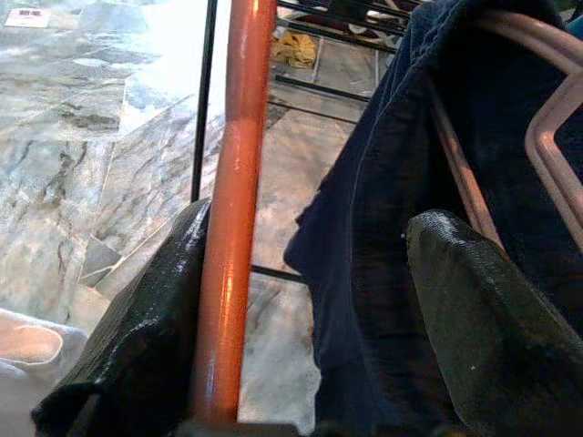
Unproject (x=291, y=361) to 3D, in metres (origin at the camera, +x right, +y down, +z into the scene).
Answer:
(0.001, 0.304, 0.771)

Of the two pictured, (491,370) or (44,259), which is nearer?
(491,370)

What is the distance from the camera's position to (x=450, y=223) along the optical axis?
8.9 centimetres

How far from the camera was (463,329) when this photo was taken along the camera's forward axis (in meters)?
0.07

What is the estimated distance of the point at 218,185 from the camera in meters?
0.07

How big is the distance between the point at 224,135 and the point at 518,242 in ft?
0.47

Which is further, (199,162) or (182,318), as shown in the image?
(199,162)

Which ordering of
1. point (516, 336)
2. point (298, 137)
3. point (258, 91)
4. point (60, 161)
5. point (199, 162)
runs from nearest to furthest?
point (516, 336)
point (258, 91)
point (199, 162)
point (60, 161)
point (298, 137)

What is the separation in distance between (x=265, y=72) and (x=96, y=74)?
4.475ft

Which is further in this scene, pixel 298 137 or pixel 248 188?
pixel 298 137

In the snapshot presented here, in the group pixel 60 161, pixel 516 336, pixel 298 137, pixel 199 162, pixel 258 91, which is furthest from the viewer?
pixel 298 137

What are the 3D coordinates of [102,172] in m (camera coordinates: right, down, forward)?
(-0.500, -0.114, 0.981)

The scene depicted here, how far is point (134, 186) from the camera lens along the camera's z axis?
971 mm

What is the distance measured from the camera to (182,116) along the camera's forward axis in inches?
45.29

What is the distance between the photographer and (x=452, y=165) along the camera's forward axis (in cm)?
19.2

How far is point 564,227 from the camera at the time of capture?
5.50 inches

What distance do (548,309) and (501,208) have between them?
0.12 metres

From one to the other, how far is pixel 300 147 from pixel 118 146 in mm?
523

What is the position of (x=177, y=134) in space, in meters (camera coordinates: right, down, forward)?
(-0.340, -0.242, 1.105)

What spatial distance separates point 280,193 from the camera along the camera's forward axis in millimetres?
1028

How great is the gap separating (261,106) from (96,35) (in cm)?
157.0

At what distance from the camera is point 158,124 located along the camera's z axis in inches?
43.94

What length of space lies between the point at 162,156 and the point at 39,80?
1.647 ft
